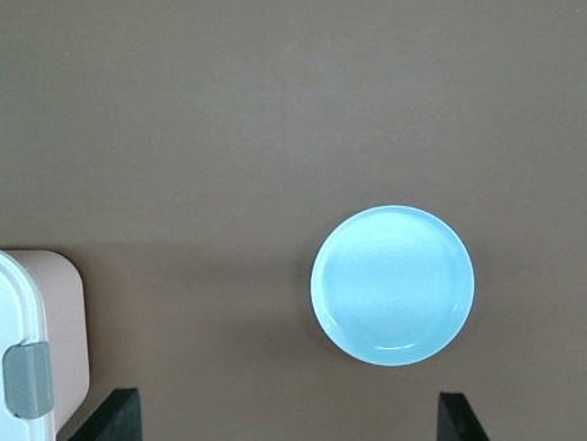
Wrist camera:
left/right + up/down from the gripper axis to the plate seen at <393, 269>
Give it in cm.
9.0cm to the right; 4.6cm down
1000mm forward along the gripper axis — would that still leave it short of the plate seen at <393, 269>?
no
